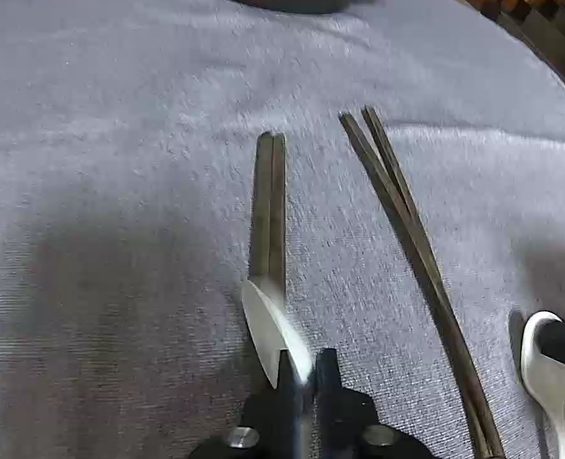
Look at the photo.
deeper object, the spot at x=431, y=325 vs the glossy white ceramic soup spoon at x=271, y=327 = spot at x=431, y=325
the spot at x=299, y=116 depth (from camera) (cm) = 22.2
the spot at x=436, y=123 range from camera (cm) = 25.7
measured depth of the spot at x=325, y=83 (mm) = 248
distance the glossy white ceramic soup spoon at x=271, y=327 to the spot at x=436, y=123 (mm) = 199
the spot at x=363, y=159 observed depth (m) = 0.214
